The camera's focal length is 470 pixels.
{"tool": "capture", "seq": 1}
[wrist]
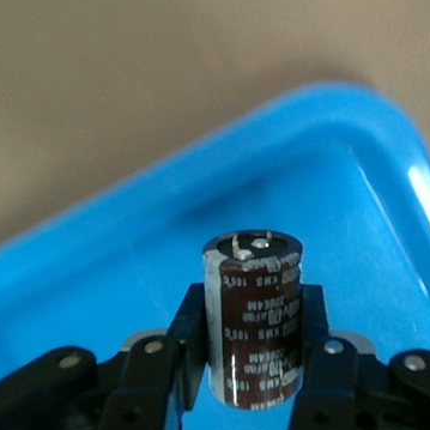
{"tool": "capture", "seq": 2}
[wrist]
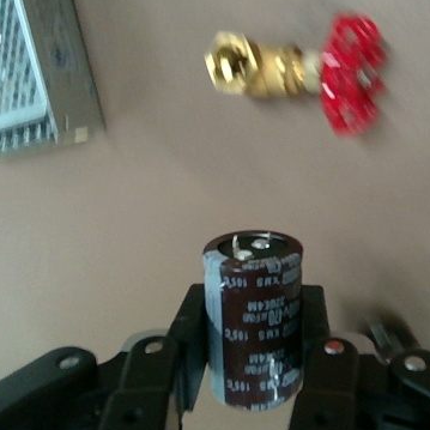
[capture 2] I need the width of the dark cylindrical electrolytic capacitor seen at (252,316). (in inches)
1.0 in
